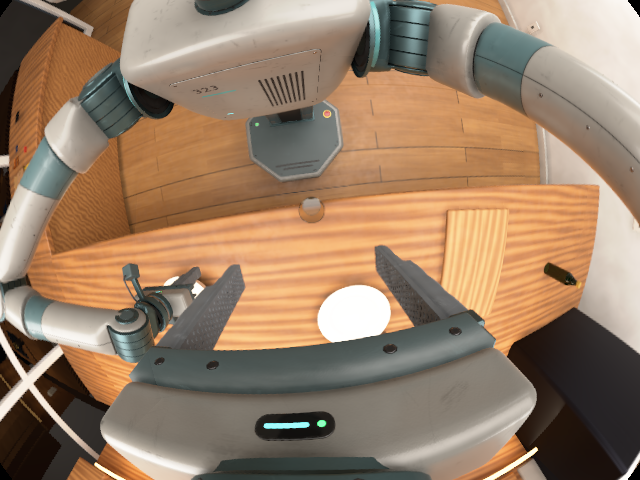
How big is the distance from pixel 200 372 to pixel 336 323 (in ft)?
2.597

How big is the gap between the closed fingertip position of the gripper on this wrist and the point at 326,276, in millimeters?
562

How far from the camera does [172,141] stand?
1.414m

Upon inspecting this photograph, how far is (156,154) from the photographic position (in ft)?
4.687

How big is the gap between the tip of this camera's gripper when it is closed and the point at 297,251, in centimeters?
53.0

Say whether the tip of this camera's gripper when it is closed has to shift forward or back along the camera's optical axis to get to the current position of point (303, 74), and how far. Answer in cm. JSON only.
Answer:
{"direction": "forward", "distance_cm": 5.1}

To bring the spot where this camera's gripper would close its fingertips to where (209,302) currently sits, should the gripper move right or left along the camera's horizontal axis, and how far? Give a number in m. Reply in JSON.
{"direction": "left", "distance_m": 0.060}

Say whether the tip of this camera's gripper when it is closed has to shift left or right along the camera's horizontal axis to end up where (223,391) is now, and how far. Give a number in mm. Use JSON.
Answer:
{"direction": "left", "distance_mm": 18}

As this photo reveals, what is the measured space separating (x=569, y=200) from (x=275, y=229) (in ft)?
4.814

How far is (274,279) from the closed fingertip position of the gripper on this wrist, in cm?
57.6

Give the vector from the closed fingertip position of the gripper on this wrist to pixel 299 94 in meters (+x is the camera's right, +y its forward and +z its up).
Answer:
(-0.023, 0.126, 0.262)

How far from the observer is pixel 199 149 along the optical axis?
4.752 feet

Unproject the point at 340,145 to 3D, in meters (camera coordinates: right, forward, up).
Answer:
(0.116, 1.252, 0.533)

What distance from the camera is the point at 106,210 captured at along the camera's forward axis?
1247 millimetres

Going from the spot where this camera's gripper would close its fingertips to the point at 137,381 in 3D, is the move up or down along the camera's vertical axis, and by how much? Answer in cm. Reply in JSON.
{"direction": "down", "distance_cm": 2.6}

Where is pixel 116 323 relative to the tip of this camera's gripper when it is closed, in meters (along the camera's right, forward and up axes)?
(-0.280, 0.025, -0.094)

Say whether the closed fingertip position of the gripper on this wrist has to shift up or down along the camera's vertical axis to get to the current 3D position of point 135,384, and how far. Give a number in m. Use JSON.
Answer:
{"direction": "down", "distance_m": 0.024}

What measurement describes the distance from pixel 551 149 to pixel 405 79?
1.637 metres

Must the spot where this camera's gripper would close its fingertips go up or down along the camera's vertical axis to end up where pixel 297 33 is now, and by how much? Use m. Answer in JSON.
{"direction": "up", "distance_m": 0.222}

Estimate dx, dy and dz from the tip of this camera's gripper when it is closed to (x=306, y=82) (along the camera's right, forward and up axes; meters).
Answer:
(-0.009, 0.082, 0.254)
